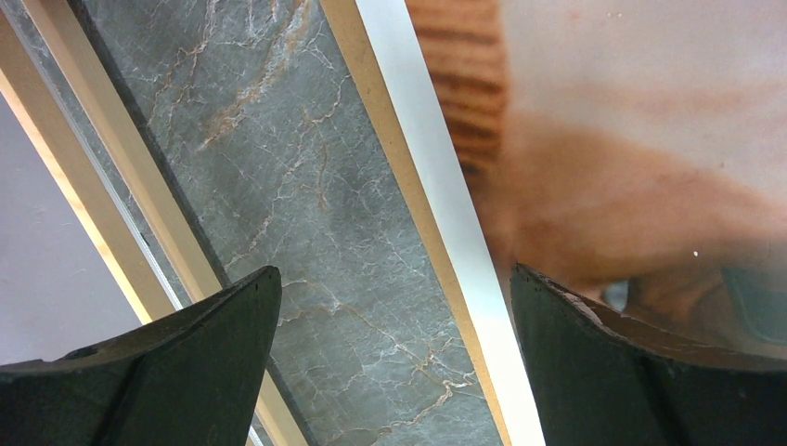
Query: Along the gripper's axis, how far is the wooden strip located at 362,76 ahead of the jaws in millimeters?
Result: 53
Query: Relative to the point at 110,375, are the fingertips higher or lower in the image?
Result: higher
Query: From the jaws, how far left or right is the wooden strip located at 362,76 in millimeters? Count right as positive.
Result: -11
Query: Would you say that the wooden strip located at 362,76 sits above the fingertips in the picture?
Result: yes
